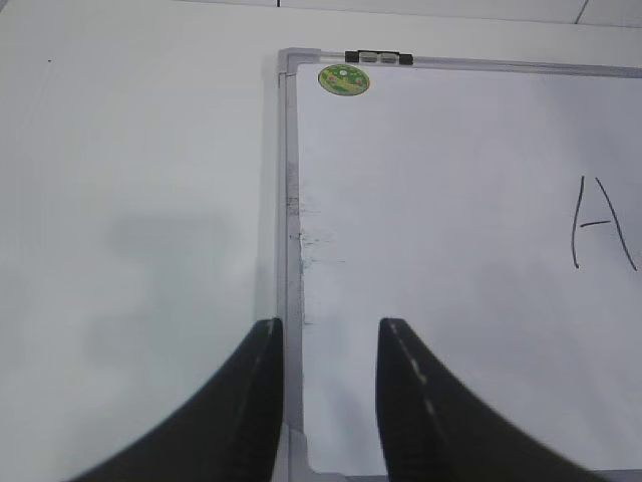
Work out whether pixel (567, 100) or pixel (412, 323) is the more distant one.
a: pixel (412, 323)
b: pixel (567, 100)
b
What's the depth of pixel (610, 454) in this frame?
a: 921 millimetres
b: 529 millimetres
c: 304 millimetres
c
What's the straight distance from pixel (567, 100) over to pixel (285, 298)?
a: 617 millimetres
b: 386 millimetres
b
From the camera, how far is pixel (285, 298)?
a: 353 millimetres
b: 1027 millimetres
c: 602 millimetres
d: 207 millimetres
a
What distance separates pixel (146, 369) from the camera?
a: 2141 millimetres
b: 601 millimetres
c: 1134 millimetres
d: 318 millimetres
d
